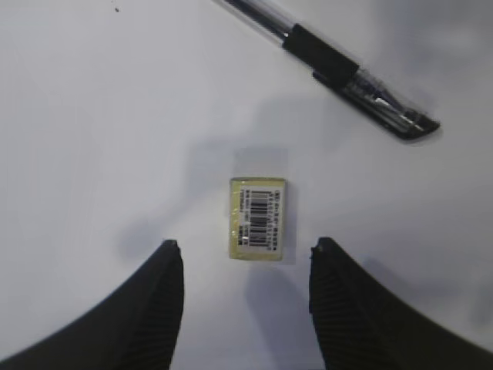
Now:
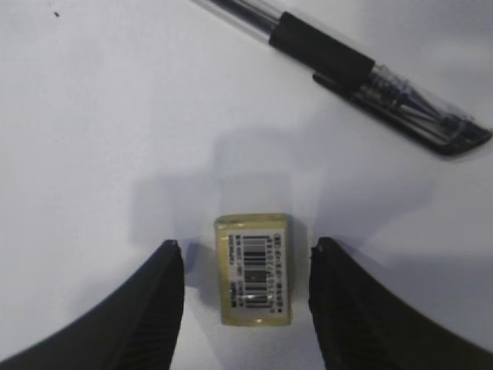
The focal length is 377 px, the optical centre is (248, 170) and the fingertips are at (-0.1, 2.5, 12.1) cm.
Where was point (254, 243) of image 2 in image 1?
[260, 196]
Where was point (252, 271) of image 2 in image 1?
[256, 218]
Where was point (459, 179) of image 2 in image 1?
[414, 158]
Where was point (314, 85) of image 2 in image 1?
[313, 80]
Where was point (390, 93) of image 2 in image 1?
[368, 90]
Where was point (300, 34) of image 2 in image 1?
[306, 41]
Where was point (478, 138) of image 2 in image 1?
[429, 127]
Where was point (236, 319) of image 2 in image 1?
[241, 254]
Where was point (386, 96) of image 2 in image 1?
[365, 92]
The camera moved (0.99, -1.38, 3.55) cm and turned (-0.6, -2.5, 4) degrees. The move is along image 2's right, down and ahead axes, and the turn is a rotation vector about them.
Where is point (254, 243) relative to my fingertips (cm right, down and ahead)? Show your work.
Same point in image 1: (260, 196)
Lens distortion: small
Corrected for the turn = (260, 196) rotated by (0.6, 2.5, -4) degrees = (278, 191)
Parallax in y = 191 − 243 = -52 px
Pixels from centre = 191 − 170 = 21 px
Depth = (focal length × move down − pixels from centre × move ahead) / parallax = (377 × (-1.38) − 21 × 3.55) / (-52) = (-520.26 − 74.55) / (-52) = -594.81 / (-52) = 11.4 cm
Right of the camera = (x − centre x) × depth / focal length = (254 − 248) × 11.4 / 377 = 0.2 cm
Down from the camera = (y − centre y) × depth / focal length = (243 − 170) × 11.4 / 377 = 2.2 cm
From the fingertips = (right, down, depth) − fingertips = (0.2, 2.2, 11.4) − (-0.1, 2.5, 12.1) = (0.3, -0.3, -0.7) cm
Would closing now pinch that exact spot? yes
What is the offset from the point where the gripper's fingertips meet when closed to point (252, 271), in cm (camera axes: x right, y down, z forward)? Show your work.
Same point in image 1: (256, 218)
Lens distortion: small
Corrected for the turn = (256, 218) rotated by (0.6, 2.5, -4) degrees = (276, 213)
Parallax in y = 213 − 271 = -58 px
Pixels from centre = 213 − 170 = 43 px
Depth = (focal length × move down − pixels from centre × move ahead) / parallax = (377 × (-1.38) − 43 × 3.55) / (-58) = (-520.26 − 152.65) / (-58) = -672.91 / (-58) = 11.6 cm
Right of the camera = (x − centre x) × depth / focal length = (252 − 248) × 11.6 / 377 = 0.1 cm
Down from the camera = (y − centre y) × depth / focal length = (271 − 170) × 11.6 / 377 = 3.1 cm
From the fingertips = (right, down, depth) − fingertips = (0.1, 3.1, 11.6) − (-0.1, 2.5, 12.1) = (0.2, 0.6, -0.5) cm
Would closing now pinch that exact spot? yes
